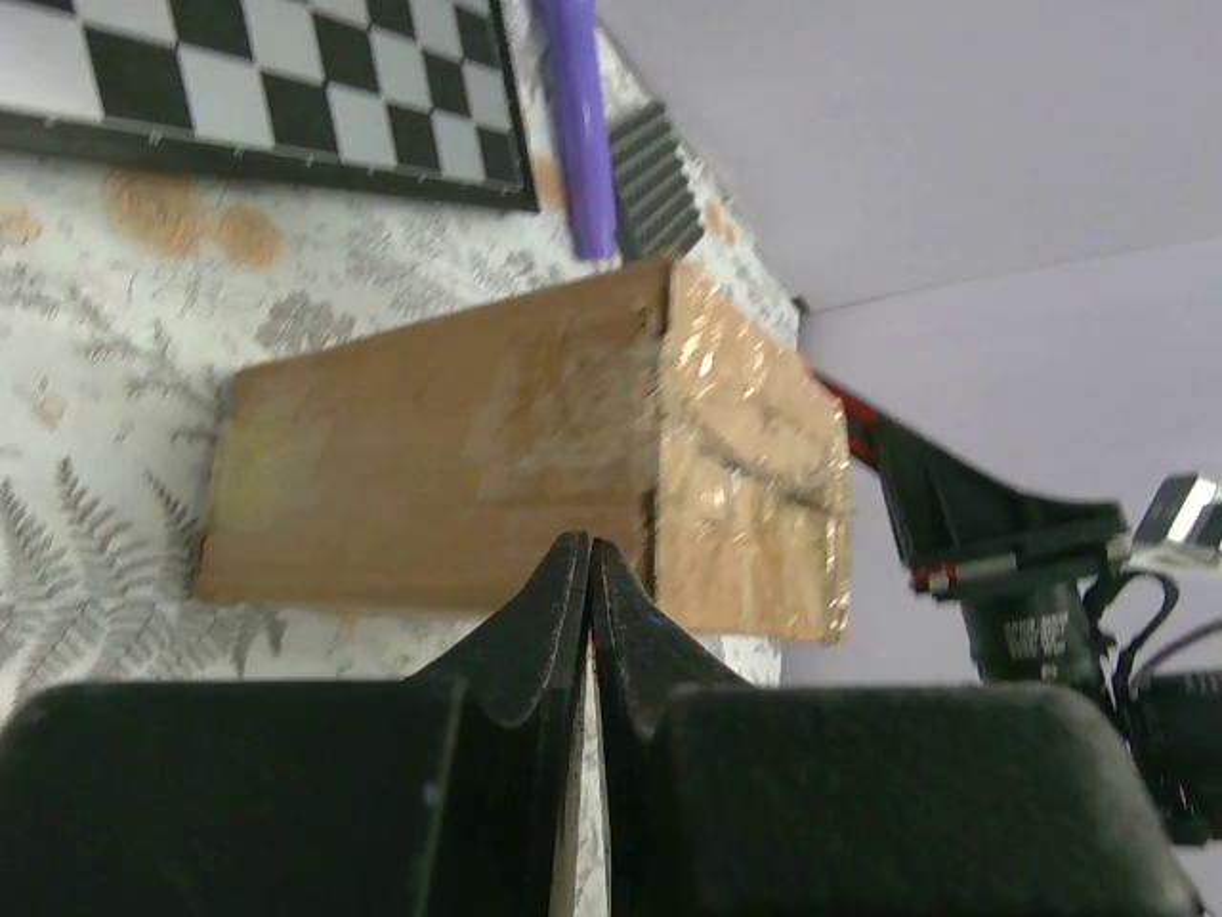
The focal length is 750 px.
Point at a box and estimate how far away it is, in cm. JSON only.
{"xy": [401, 469], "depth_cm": 24.0}
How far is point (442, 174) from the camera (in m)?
0.417
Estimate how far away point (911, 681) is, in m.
0.791
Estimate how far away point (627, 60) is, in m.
0.675
